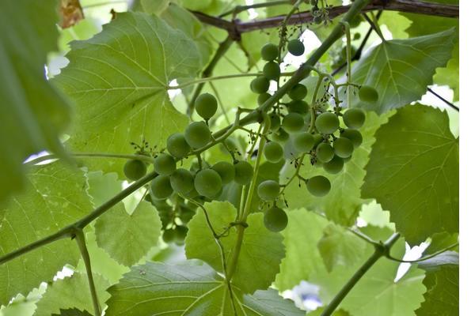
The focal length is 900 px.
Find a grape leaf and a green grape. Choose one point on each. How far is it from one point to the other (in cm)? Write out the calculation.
Grape leaf: at (127, 85), depth ≈ 53.1 cm
Green grape: at (208, 182), depth ≈ 44.7 cm
Difference in the image plane ≈ 7.5 cm
Depth difference = 53.1 − 44.7 = 8.4 cm
Straight-line distance = √(difference in the image plane² + depth difference²) = √(7.5² + 8.4²) = 11.3 cm
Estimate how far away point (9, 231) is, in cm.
50.1
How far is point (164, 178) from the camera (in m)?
0.460
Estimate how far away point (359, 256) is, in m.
0.667
